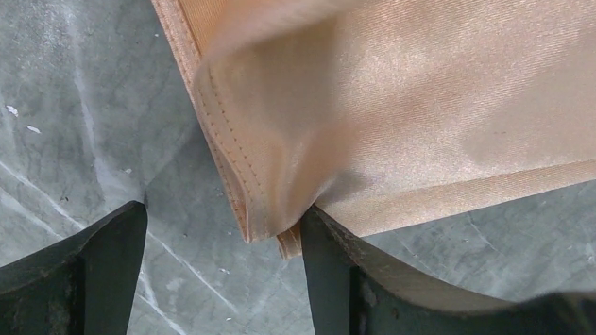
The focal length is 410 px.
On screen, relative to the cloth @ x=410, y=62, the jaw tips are lower.
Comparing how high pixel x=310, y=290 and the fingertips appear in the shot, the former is lower.
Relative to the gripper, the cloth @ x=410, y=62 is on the right.
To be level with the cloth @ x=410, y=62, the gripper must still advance 1.7 centimeters.
